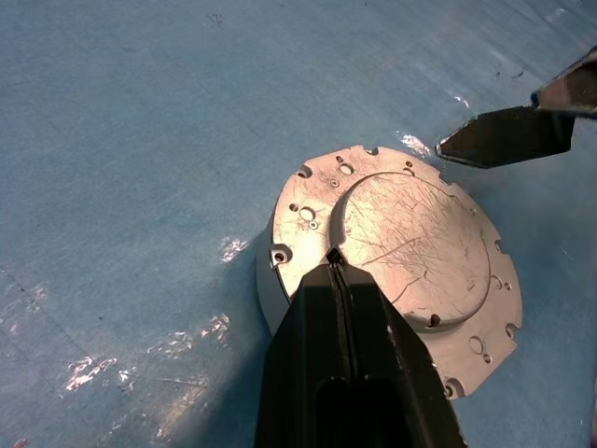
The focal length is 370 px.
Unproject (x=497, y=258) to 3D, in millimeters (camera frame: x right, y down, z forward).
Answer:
(72, 12, 132)

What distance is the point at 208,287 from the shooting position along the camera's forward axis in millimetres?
141

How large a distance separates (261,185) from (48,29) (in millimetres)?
128

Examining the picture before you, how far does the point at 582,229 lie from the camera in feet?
0.83

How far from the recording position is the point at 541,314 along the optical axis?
0.20 metres

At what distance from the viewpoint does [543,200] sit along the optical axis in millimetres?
251

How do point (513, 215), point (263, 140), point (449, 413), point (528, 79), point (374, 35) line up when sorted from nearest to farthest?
point (449, 413) < point (263, 140) < point (513, 215) < point (374, 35) < point (528, 79)

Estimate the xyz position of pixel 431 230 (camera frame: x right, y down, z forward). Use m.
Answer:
(0.043, 0.001, 0.121)

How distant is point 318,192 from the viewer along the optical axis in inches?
4.84

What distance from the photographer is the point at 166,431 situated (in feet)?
0.37

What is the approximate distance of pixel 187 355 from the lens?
0.13 meters

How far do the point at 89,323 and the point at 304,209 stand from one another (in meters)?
0.08

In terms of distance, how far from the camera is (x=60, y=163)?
14.4cm

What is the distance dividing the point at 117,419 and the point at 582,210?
31.3 centimetres

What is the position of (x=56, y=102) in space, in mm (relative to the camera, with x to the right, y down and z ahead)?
(-106, -54, 156)

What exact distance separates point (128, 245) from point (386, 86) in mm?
194

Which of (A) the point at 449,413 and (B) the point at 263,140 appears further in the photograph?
(B) the point at 263,140

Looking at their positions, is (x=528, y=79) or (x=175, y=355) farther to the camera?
(x=528, y=79)

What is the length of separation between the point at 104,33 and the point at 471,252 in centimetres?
20.0

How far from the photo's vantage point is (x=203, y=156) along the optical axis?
0.555 feet

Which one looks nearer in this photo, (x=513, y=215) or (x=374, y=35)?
(x=513, y=215)

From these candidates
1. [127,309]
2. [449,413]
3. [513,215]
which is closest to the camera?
[449,413]

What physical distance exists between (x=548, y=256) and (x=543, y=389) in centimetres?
8.8
